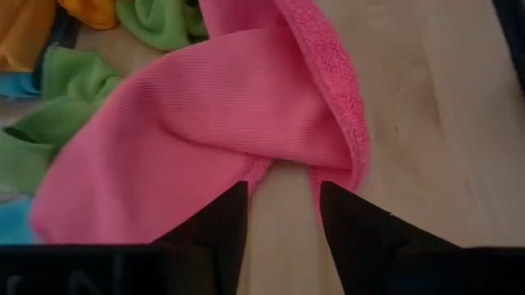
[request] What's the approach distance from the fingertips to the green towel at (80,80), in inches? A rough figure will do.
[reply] 5
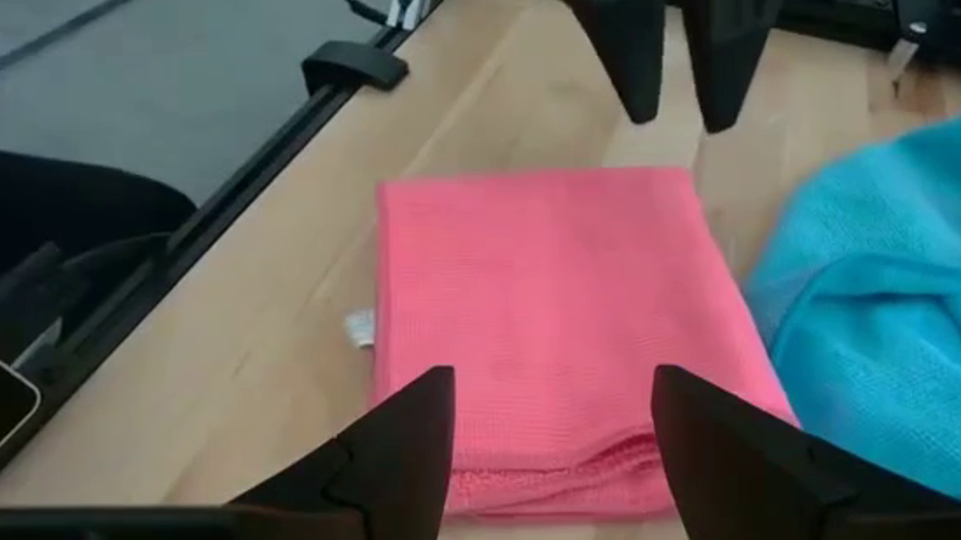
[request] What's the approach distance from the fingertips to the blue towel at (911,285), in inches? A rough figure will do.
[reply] 5
